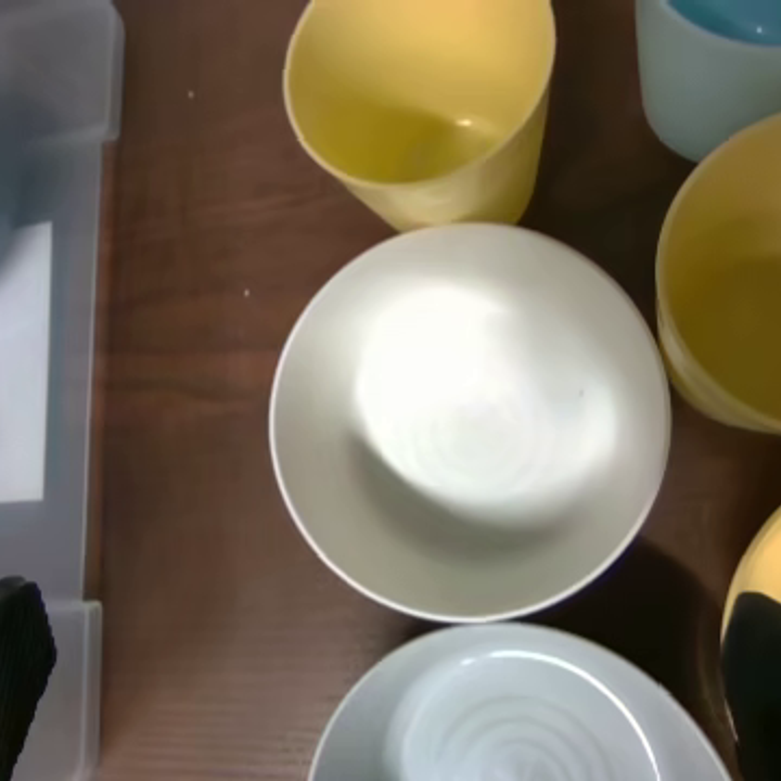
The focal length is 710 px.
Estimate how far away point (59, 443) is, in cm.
29.6
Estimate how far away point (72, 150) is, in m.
0.315
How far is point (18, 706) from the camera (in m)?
0.089
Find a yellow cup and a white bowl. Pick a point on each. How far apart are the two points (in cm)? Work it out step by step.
Yellow cup: at (417, 74), depth: about 24.2 cm
White bowl: at (471, 404), depth: about 25.2 cm
Offset across the image: about 11.6 cm
Depth offset = 25.2 - 24.2 = 1.0 cm
Total distance = sqrt(offset across the image^2 + depth offset^2) = sqrt(11.6^2 + 1.0^2) = 11.6 cm
